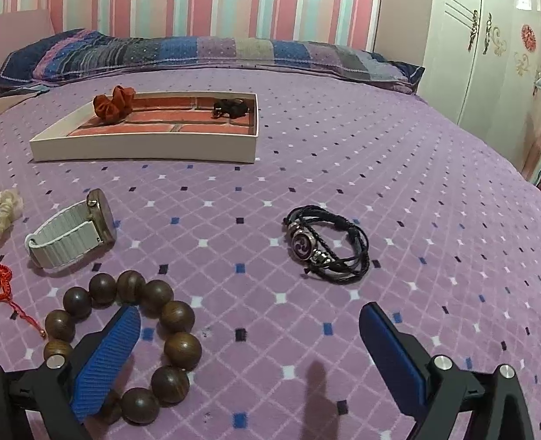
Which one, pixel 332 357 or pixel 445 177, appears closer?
pixel 332 357

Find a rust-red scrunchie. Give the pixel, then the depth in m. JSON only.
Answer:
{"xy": [115, 102], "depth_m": 0.380}

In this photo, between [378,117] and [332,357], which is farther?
[378,117]

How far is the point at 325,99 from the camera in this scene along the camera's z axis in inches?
25.58

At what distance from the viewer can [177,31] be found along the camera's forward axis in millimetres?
1317

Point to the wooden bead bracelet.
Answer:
[143,337]

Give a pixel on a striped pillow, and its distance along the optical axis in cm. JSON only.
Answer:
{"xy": [204, 52], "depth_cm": 93.4}

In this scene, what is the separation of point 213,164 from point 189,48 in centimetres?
93.9

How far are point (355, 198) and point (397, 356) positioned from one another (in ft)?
0.706

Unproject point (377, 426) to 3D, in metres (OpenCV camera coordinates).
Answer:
(0.061, 0.109, 0.105)

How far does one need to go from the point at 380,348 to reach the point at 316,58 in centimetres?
124.1

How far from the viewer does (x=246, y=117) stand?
0.445m

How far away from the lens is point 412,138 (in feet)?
1.680

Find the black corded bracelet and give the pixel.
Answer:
(328, 243)

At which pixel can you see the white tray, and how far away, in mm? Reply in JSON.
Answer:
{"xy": [143, 147], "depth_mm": 283}

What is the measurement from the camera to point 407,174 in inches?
13.89

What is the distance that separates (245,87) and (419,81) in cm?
106.5

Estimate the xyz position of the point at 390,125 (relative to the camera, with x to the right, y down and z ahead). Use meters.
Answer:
(0.282, -0.220, 0.559)

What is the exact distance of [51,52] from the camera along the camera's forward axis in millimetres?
815

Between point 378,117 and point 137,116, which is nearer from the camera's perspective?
point 137,116

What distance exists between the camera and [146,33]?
127.7 cm

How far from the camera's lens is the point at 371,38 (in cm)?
148.2
